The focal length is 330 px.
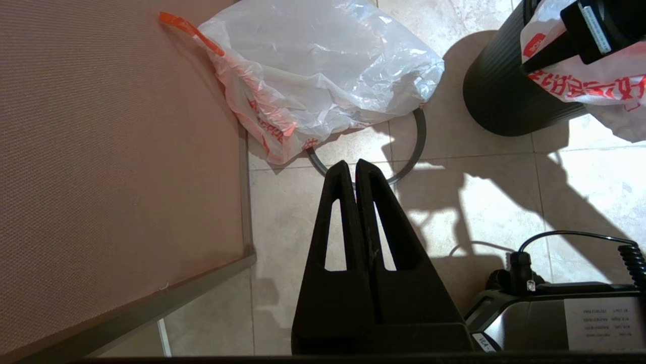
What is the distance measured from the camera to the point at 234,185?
1.984 ft

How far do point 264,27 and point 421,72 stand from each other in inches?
12.01

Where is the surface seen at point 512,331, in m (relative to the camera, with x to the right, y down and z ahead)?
(0.242, 0.185, 0.408)

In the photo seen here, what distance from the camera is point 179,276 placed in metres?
0.41

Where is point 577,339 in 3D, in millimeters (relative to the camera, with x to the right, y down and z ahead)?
(323, 194, 405)

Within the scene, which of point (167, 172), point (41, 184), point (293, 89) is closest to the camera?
point (41, 184)

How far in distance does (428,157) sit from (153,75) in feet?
1.73

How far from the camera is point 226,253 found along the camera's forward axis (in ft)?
1.81

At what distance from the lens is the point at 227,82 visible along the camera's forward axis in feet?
1.64

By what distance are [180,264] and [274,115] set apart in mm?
246

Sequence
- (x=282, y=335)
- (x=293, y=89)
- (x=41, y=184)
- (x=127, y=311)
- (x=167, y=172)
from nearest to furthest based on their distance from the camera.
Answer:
(x=41, y=184), (x=127, y=311), (x=167, y=172), (x=293, y=89), (x=282, y=335)

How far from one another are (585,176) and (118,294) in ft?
2.75

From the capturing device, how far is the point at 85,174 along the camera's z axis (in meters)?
0.27

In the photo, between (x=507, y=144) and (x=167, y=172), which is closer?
(x=167, y=172)

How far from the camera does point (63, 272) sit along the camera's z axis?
0.25 meters

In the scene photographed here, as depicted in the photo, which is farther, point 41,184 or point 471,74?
point 471,74

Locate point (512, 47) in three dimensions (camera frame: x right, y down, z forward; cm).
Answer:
(28.4, -19.9, 48.0)

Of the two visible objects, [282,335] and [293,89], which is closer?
[293,89]

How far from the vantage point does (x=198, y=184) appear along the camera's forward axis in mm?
463

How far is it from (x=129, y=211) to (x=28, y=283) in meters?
0.11

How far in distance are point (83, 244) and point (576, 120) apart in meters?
0.87

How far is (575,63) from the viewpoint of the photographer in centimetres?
38.8

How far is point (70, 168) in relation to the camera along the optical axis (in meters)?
0.25
